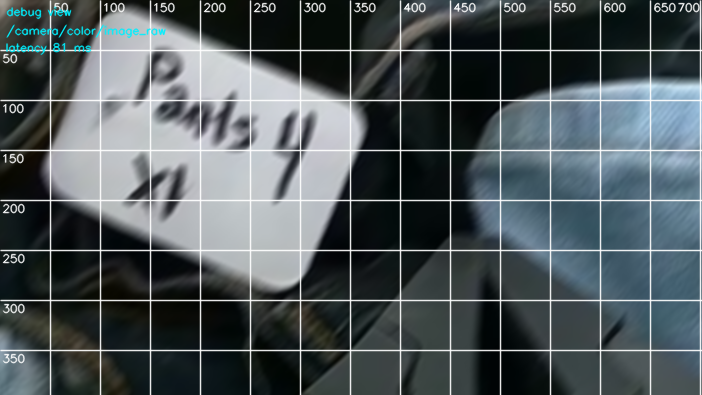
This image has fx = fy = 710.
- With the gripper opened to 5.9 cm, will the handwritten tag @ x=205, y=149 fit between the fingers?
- Yes.
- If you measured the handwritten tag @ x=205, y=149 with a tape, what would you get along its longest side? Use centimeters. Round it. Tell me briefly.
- Around 5 cm long.
